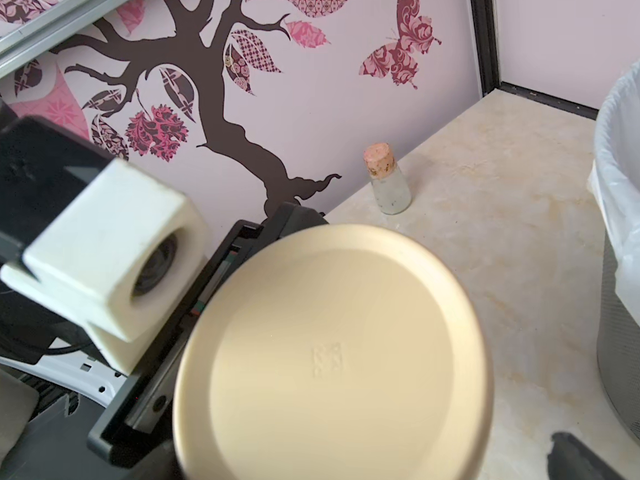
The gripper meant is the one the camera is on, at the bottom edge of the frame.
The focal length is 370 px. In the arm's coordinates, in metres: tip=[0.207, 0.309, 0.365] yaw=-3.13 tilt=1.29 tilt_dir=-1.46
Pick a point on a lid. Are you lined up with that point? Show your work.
Lid: at (332, 394)
Going straight down, the gripper lands at: (370, 460)
Error right in the image ~ -0.004 m
Error up in the image ~ 0.009 m
Image right, in the arm's axes = (cos(yaw), sin(yaw)) = (cos(-3.13), sin(-3.13)) = (-1.000, -0.012)
Image up, in the arm's axes = (-sin(yaw), cos(yaw)) = (0.012, -1.000)
Move = error right * image right + error up * image up = -0.004 * (-1.000, -0.012) + 0.009 * (0.012, -1.000) = (0.004, -0.009) m
New position = tip + move = (0.207, 0.309) + (0.004, -0.009) = (0.211, 0.300) m
Distance to move = sqrt(0.004**2 + (-0.009)**2) = 0.010 m
Lined up (within 0.02 m)? 0.010 < 0.02, so yes
